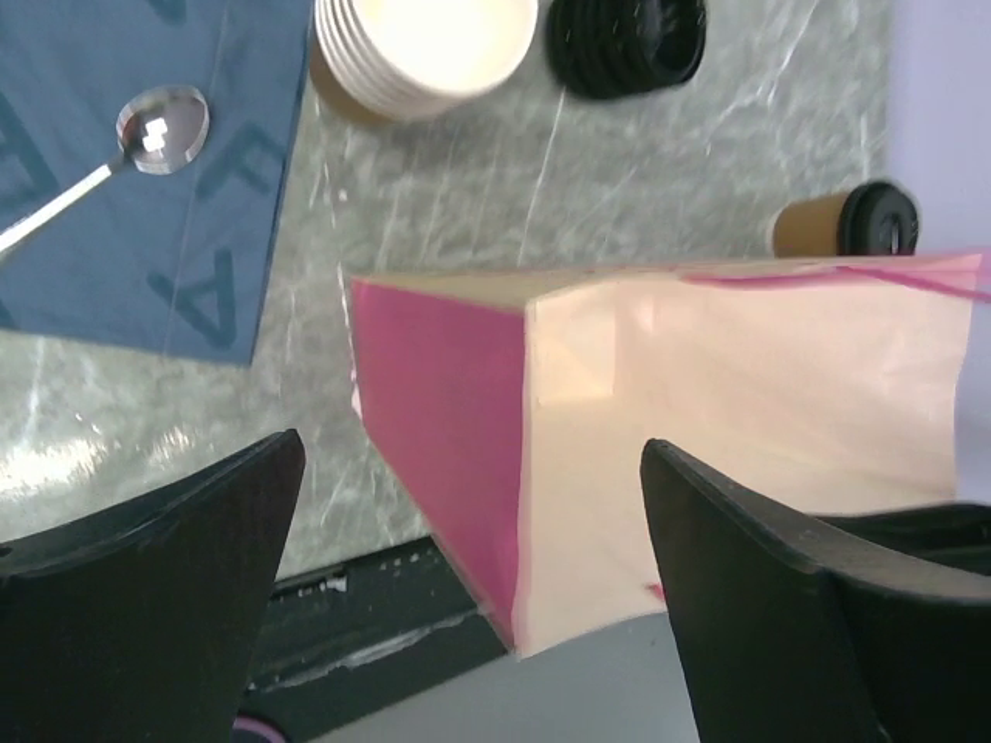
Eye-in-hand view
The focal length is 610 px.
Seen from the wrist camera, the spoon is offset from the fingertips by 0.182 m to the left.
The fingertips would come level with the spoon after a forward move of 0.238 m.
